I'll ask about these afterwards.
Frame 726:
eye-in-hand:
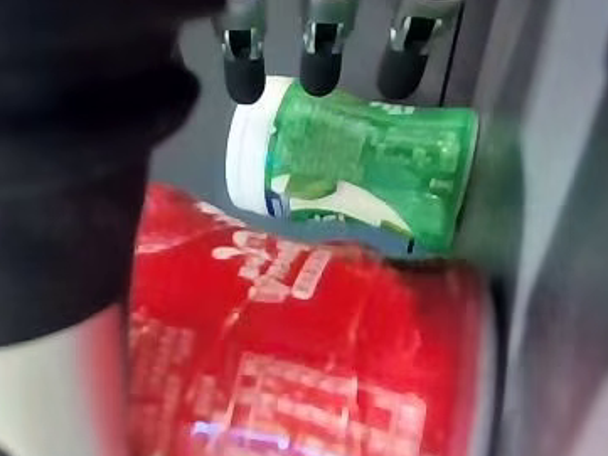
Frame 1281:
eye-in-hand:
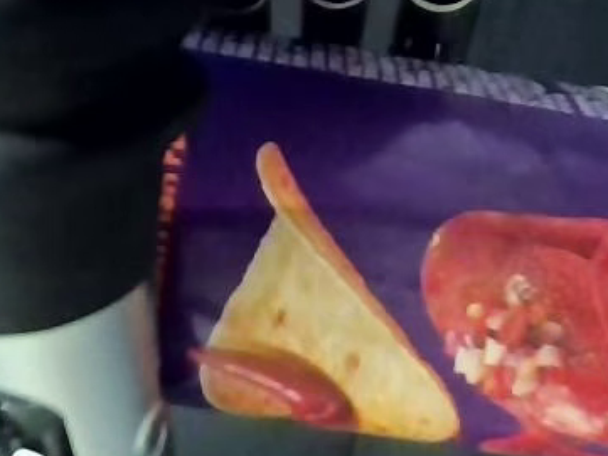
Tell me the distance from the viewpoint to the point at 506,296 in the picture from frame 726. Depth: 4.1 in.
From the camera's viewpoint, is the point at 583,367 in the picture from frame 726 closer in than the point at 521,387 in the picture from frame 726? yes
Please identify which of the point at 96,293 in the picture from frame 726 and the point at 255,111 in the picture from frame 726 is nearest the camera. The point at 96,293 in the picture from frame 726 is nearer the lens.
